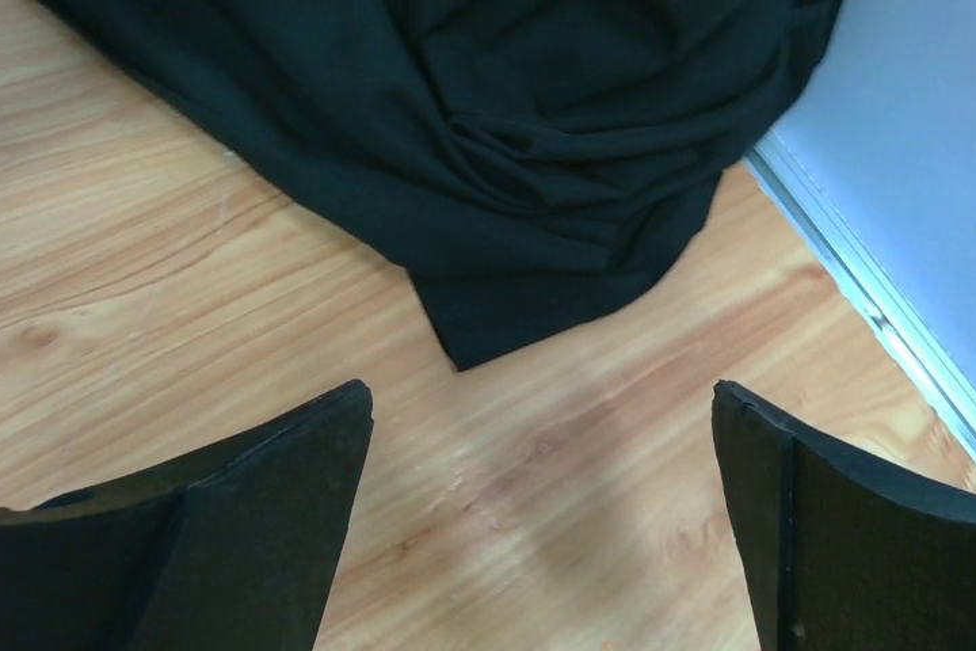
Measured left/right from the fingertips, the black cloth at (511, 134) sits 1.1 centimeters to the left.
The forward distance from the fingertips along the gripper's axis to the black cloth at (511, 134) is 8.7 centimeters.
